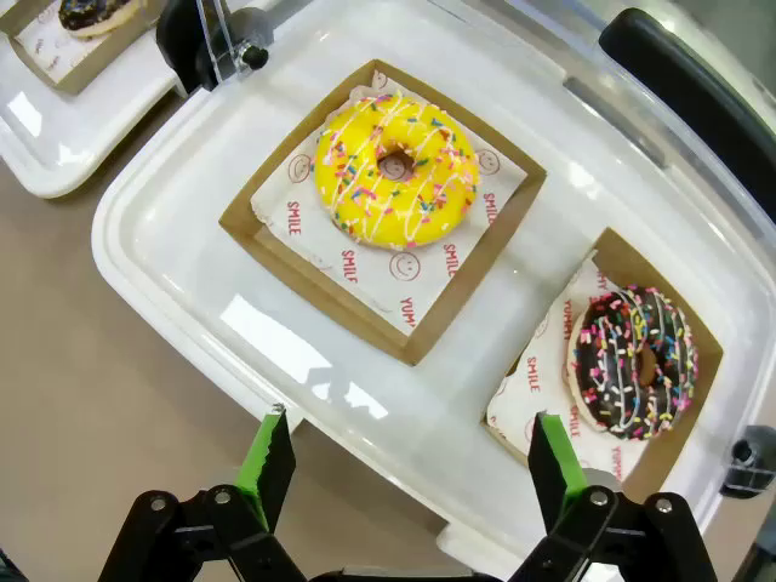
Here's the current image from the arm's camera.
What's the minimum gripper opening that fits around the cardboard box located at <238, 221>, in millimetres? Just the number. 136
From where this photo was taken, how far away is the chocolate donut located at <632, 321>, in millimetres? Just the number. 226
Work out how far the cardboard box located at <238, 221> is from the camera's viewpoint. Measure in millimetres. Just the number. 232
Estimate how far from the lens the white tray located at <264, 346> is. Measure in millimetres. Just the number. 238
